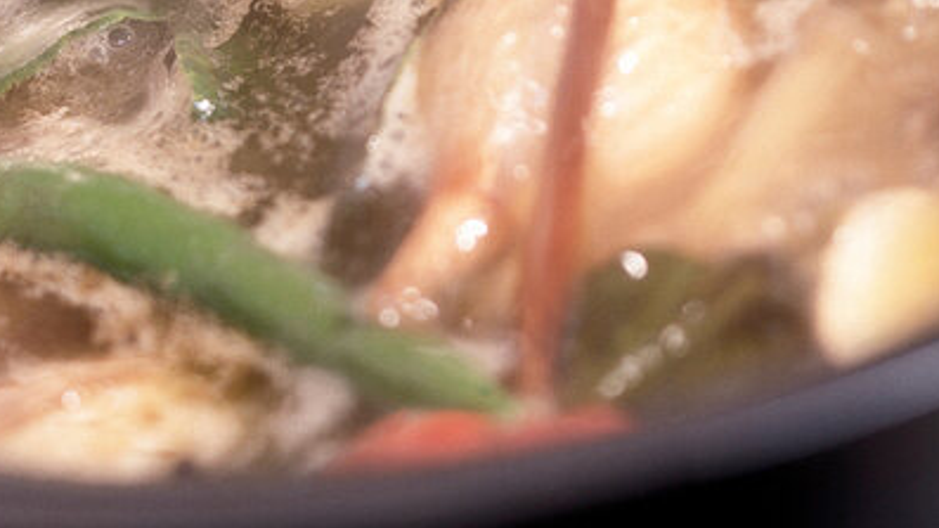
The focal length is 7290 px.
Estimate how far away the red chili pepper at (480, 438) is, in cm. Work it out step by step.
Opposite edges: (351, 441), (623, 426)
Actual span ≈ 2.1 cm
Apparent span = √((623 - 351)² + (441 - 426)²) = 272 px
Distance from the camera = focal length × actual span / apparent span = 7290 × 2.1 / 272 = 56.3 cm
